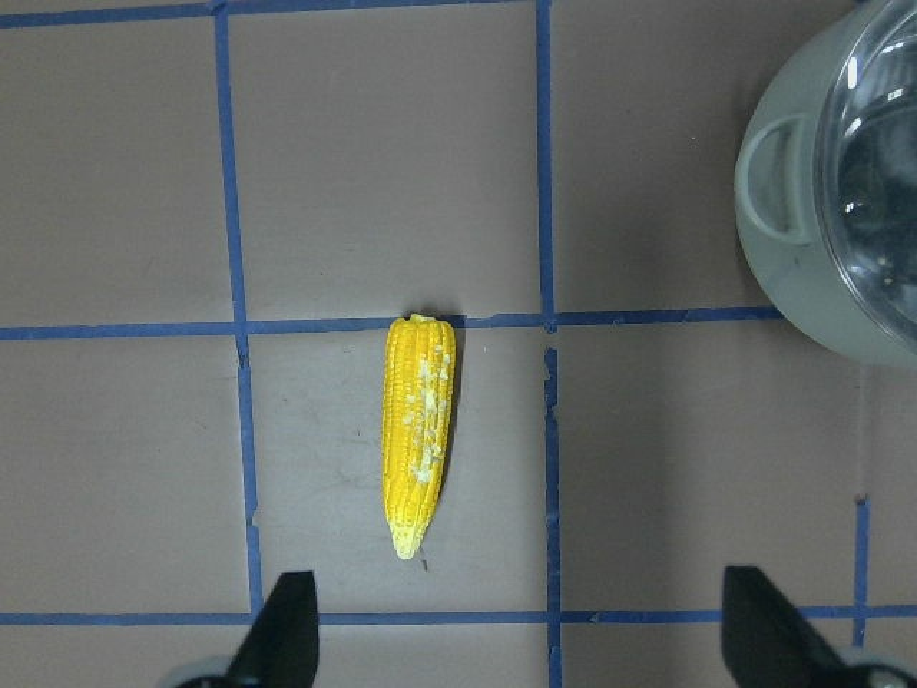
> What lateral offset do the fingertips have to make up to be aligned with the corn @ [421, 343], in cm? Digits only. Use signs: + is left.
4.3
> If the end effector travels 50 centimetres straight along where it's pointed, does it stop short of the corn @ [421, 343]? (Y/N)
N
